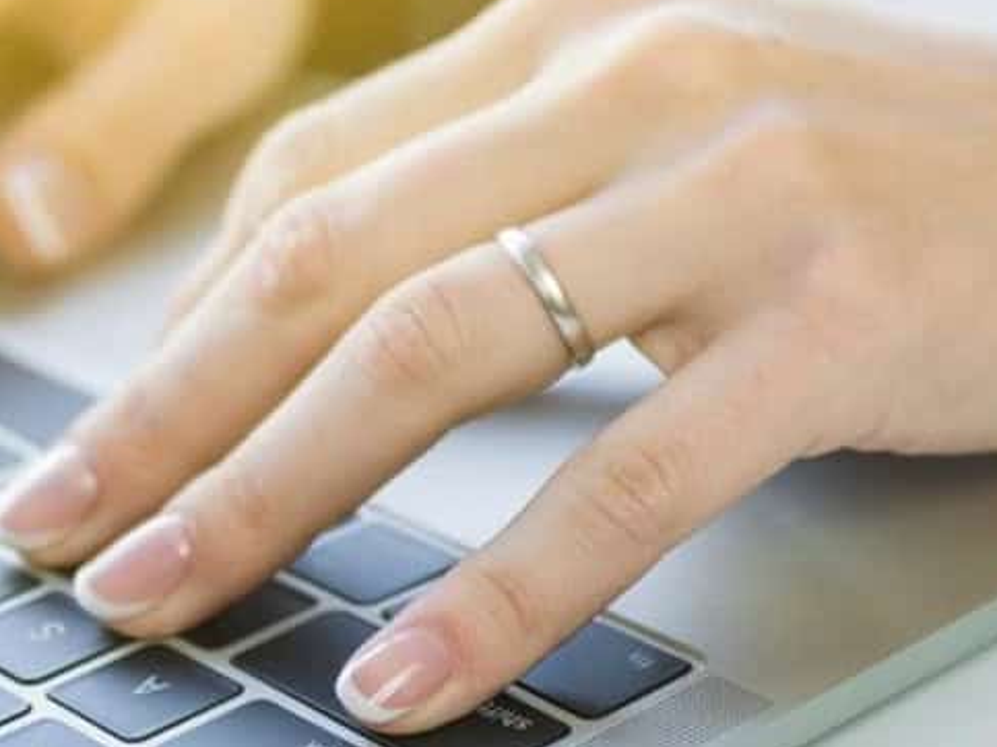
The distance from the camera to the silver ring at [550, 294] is 501 millimeters.
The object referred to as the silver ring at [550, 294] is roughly 20 millimeters long.
